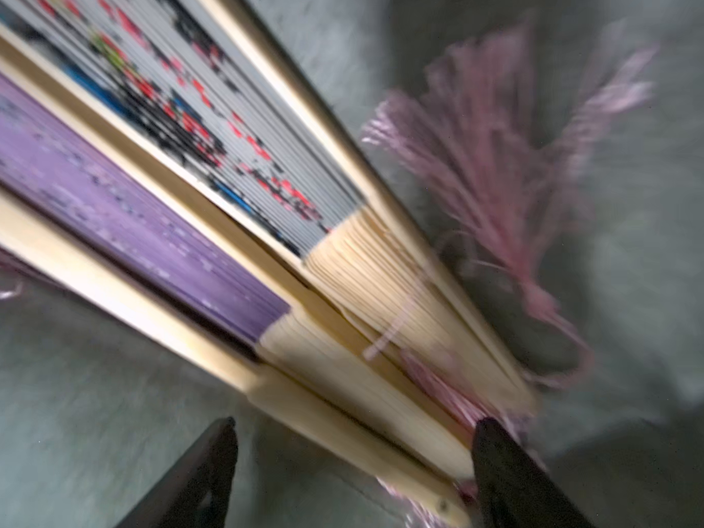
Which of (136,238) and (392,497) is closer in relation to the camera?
(136,238)

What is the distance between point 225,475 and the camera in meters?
0.09

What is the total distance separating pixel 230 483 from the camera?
9.4 cm

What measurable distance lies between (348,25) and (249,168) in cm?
4.2

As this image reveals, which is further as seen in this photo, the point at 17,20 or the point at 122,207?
the point at 122,207

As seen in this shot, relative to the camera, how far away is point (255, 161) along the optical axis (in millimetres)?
93

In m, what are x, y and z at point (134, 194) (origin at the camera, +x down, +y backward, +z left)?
(-0.018, -0.092, 0.058)

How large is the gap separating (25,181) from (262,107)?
0.06 meters

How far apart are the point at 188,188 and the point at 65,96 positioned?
3.2 centimetres

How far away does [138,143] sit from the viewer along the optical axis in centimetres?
8.7

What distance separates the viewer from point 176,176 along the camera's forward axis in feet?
0.31

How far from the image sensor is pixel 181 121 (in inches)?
3.37

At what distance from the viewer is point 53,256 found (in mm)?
92

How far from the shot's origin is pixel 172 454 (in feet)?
0.43

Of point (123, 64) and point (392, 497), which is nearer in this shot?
point (123, 64)

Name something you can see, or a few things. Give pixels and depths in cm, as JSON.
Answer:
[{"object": "grey patterned fan", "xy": [203, 117], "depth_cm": 8.5}, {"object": "purple folding fan", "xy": [86, 180], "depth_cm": 8.8}]

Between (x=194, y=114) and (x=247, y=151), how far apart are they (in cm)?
1.5

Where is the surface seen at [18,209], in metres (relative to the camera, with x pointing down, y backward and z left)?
(-0.013, -0.088, 0.084)
